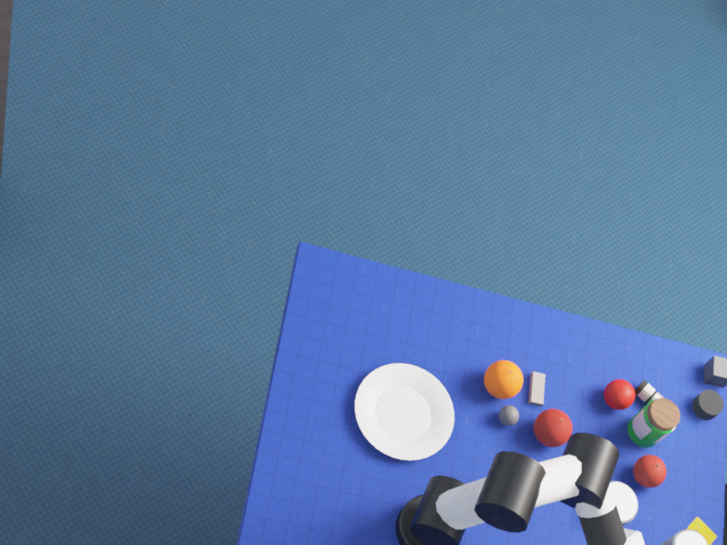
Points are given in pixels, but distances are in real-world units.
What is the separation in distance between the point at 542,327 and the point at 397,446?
16.72 inches

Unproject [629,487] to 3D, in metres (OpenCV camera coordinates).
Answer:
(0.512, 0.415, 2.777)

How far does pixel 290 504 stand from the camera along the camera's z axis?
2625 millimetres

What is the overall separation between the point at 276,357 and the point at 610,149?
5.446ft

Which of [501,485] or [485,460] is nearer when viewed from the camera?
[501,485]

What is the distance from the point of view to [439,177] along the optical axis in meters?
3.884

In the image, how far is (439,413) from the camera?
2.774 meters

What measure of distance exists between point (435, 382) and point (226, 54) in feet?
4.746

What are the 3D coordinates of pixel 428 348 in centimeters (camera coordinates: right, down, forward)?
(12.8, 14.9, 284.3)

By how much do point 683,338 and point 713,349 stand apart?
0.286 ft

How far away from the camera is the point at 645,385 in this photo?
2.892m

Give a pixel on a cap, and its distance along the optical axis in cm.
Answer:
(708, 404), 291.2 cm

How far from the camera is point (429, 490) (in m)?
2.572

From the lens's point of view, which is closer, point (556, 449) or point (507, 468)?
point (507, 468)

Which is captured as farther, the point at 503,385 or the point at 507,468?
the point at 503,385

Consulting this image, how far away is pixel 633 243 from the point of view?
3949 mm

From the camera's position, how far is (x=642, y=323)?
151.10 inches

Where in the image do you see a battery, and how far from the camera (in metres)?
(647, 392), 2.888 metres

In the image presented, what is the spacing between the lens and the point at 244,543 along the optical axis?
2571 millimetres
